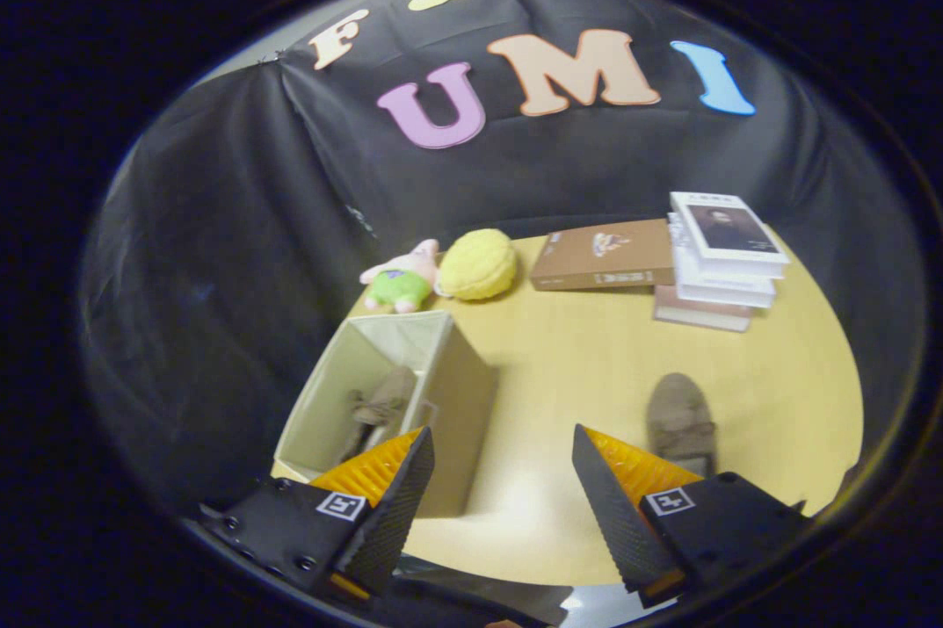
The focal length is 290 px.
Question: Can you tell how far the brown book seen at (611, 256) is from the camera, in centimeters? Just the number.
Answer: 49.2

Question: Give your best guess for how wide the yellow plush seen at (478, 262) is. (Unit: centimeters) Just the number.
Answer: 15.0

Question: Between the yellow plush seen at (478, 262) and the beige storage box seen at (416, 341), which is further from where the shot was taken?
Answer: yellow plush

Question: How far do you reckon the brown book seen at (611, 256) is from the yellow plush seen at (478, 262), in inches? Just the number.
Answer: 9.8

